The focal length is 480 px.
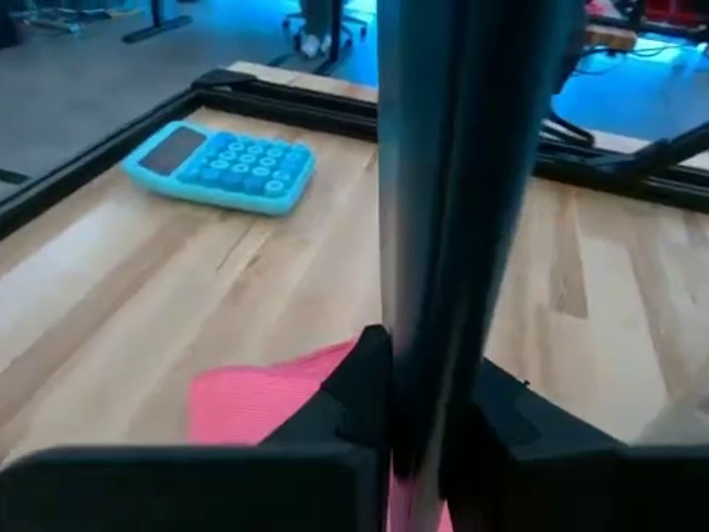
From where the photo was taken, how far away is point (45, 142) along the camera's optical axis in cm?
228.8

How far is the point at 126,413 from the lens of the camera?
0.892 feet

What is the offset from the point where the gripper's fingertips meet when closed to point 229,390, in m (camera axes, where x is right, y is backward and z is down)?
(-0.082, -0.156, 0.049)

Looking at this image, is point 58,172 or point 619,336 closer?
point 619,336

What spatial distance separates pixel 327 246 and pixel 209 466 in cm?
37.4

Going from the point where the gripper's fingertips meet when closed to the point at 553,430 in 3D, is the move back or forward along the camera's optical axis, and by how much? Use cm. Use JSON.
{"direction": "back", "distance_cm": 4.8}

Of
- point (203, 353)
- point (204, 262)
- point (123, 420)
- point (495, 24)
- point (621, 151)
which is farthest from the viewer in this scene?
point (621, 151)

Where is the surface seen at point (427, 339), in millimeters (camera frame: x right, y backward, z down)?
(10, -63, 10)

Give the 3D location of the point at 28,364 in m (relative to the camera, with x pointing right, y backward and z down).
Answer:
(-0.197, -0.292, 0.060)

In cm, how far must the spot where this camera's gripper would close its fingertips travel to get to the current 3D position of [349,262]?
28.4

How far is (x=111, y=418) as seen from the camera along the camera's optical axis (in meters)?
0.268

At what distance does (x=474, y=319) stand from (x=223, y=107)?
60.7 cm

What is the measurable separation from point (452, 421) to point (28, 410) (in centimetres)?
28.3

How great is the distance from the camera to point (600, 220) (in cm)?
47.4

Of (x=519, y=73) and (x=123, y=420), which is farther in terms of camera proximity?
(x=123, y=420)

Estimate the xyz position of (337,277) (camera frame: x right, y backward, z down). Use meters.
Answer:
(-0.013, -0.377, 0.009)

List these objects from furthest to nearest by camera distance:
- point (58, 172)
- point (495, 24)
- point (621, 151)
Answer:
1. point (621, 151)
2. point (58, 172)
3. point (495, 24)

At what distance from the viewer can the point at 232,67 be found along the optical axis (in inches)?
27.43

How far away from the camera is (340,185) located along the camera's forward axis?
1.596 feet

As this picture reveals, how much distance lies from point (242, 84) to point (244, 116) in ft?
0.195

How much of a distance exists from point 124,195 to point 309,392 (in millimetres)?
286

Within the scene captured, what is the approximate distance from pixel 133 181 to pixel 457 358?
1.527 feet

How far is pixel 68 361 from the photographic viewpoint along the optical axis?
0.296 meters

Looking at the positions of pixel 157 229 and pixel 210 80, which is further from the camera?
pixel 210 80

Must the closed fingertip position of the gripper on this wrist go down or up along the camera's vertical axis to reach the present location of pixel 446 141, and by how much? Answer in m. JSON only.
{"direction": "up", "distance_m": 0.033}

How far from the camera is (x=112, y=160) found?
47.9 centimetres

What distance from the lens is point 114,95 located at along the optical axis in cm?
275.2
